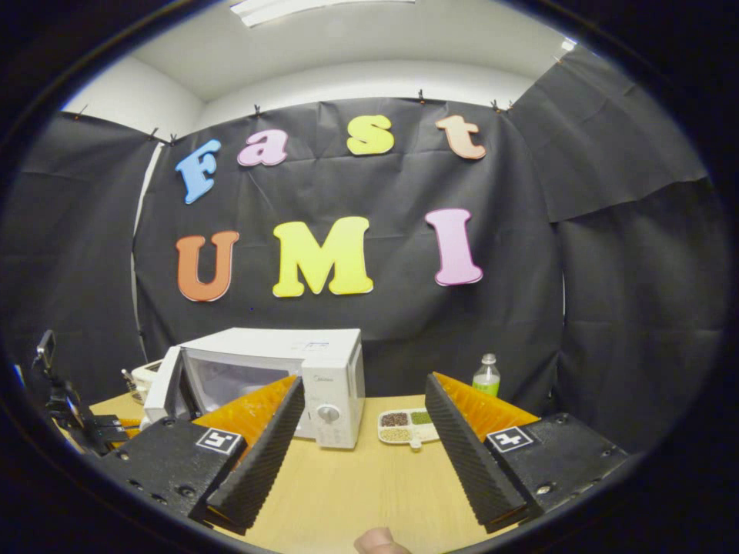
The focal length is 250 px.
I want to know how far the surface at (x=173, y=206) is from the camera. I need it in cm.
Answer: 80.7 cm
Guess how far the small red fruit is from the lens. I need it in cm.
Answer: small red fruit not found
